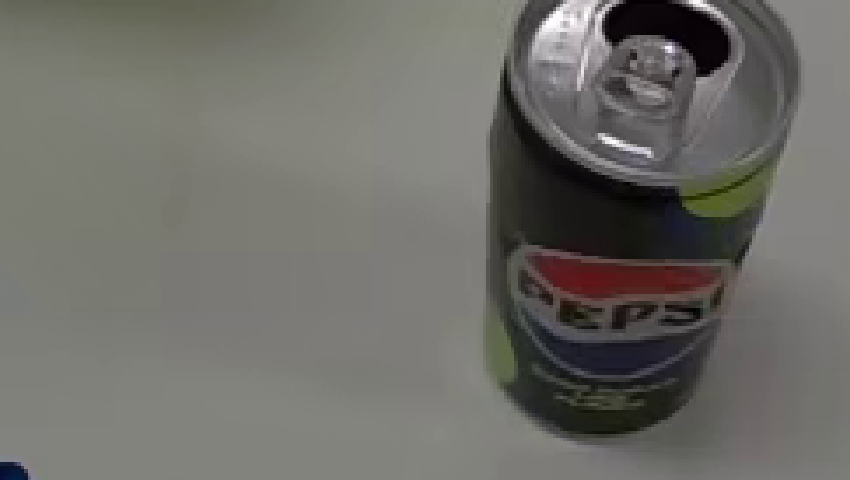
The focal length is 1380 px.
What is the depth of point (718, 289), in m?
0.262
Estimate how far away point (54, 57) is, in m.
0.361
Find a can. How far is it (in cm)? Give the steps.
Location: (638, 204)
Endpoints: (492, 154), (752, 236)
Size in pixels = sqrt((752 - 492)^2 + (236 - 154)^2) = 273 px
Actual size ≈ 4.9 cm
Depth = focal length * actual size / size in pixels = 1380 * 4.9 / 273 = 24.8 cm
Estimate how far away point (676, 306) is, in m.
0.259
